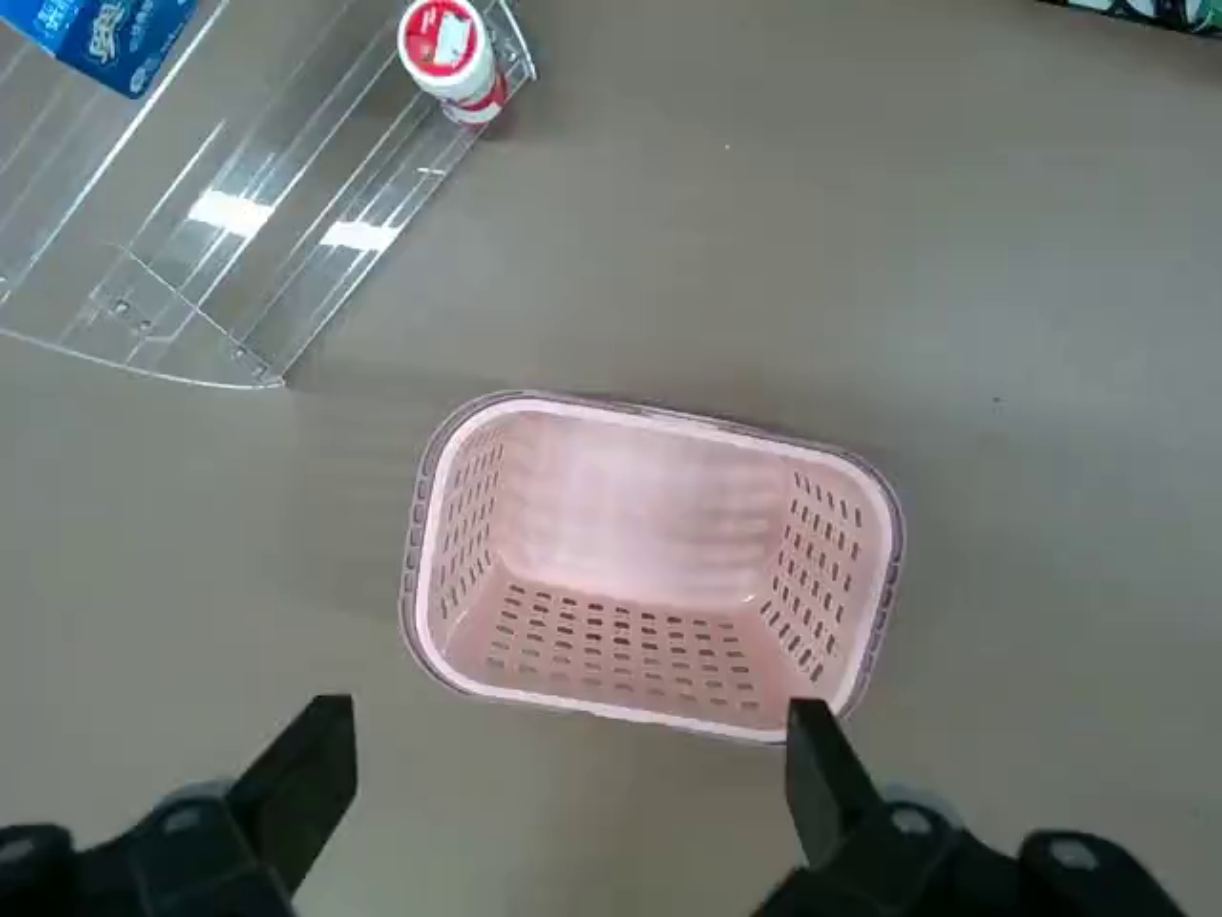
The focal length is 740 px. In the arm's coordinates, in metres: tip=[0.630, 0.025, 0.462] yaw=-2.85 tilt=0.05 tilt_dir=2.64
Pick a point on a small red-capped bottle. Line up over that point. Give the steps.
Small red-capped bottle: at (449, 46)
Spot straight below the gripper: (592, 439)
Gap right in the picture ≈ -0.082 m
Gap up in the picture ≈ 0.255 m
Picture right, in the arm's axes = (cos(yaw), sin(yaw)) = (cos(-2.85), sin(-2.85)) = (-0.958, -0.287)
Picture up, in the arm's axes = (-sin(yaw), cos(yaw)) = (0.287, -0.958)
Move = gap right × picture right + gap up × picture up = -0.082 × (-0.958, -0.287) + 0.255 × (0.287, -0.958) = (0.152, -0.221) m
Goal = tip + move = (0.630, 0.025) + (0.152, -0.221) = (0.782, -0.196) m
Length of the move = √(0.152² + (-0.221)²) = 0.268 m
Lined up already (within 0.02 m)? 0.268 ≥ 0.02, so no
